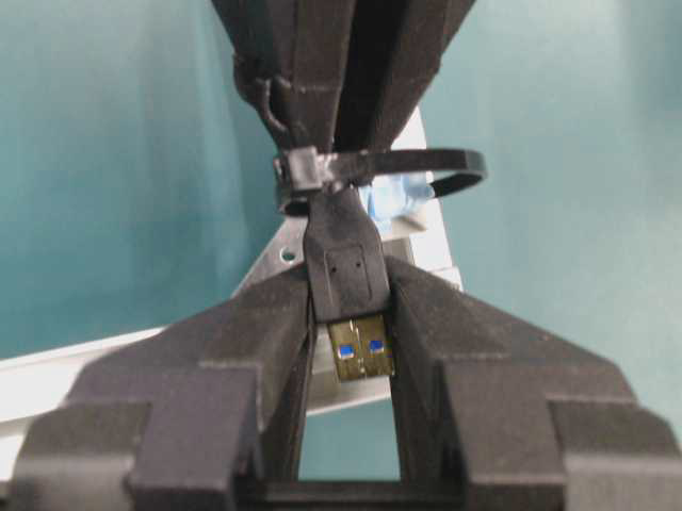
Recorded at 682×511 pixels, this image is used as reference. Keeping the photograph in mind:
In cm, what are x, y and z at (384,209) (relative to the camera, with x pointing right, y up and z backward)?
(1.4, 1.1, -17.1)

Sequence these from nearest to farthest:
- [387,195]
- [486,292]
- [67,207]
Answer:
[486,292] < [387,195] < [67,207]

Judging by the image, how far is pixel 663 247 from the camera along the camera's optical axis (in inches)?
8.42

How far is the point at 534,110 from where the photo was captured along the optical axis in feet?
0.702

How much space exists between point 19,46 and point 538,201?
0.544 feet

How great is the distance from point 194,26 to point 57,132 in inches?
2.08

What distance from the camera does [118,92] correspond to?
205mm

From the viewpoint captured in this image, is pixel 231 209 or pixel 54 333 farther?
pixel 231 209

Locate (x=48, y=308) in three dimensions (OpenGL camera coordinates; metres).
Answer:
(-0.082, -0.017, -0.197)

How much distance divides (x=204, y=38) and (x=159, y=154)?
39 mm

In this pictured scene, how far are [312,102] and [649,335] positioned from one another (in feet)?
0.213

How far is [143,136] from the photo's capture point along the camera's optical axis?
0.204m

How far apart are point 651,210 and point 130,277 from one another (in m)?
0.163

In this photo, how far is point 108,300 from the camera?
19.8 cm

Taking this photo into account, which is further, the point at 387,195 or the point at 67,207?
the point at 67,207

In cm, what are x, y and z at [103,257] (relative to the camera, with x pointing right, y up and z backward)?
(-6.6, -0.2, -20.0)

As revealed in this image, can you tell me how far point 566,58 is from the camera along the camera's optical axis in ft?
0.710

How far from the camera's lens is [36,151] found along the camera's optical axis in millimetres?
201

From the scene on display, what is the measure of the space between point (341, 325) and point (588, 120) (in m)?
0.137

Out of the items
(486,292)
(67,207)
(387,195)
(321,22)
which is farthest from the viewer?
(67,207)

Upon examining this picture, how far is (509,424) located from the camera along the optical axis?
0.065m

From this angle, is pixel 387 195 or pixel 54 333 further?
pixel 387 195

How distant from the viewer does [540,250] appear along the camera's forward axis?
210 mm
